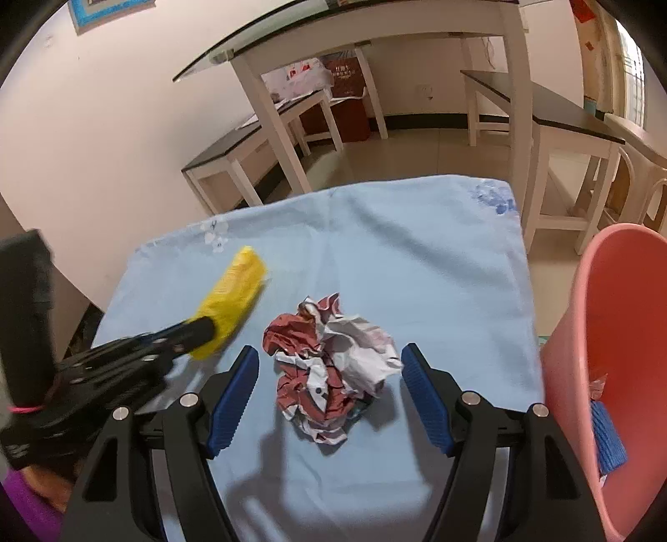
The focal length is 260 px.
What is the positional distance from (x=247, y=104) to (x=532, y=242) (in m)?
1.479

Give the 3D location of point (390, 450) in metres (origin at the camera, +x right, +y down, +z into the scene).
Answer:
(0.030, 0.085, 0.107)

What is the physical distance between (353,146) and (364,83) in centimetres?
43.4

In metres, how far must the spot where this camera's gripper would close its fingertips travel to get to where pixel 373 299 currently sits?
0.053

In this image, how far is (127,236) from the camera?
2.342 ft

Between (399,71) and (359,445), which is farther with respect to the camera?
(399,71)

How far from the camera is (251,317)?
19.3cm

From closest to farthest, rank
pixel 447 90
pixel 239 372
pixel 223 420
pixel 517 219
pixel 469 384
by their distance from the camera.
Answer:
pixel 223 420, pixel 239 372, pixel 469 384, pixel 517 219, pixel 447 90

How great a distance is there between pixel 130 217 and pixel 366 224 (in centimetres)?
94.6

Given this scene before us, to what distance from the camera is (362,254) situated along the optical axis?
0.193 m

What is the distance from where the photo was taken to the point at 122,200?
66.7cm

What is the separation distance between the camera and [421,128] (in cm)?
139.0

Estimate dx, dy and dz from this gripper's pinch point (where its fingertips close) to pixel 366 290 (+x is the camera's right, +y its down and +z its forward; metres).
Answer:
(0.022, -0.031, 0.043)

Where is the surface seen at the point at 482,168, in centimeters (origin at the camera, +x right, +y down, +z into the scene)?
(71.8, -54.4, 97.8)

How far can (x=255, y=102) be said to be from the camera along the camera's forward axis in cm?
50.4

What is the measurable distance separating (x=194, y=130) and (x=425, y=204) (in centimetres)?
114.8

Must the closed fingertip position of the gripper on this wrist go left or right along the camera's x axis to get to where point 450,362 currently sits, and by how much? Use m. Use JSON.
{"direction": "right", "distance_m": 0.063}

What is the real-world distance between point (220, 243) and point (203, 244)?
0.030 m

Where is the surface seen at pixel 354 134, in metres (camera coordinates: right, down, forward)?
(0.147, -0.962, 1.456)

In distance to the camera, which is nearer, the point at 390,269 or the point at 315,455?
the point at 315,455

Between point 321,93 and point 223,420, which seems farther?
point 321,93

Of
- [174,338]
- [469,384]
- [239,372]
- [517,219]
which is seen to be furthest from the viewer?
[517,219]

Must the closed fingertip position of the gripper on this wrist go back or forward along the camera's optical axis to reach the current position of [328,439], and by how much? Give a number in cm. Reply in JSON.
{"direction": "back", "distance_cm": 2.1}

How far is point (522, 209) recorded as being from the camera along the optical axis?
491mm

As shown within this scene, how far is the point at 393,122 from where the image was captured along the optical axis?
4.657ft

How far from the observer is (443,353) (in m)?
0.129

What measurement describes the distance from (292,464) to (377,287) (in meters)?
0.124
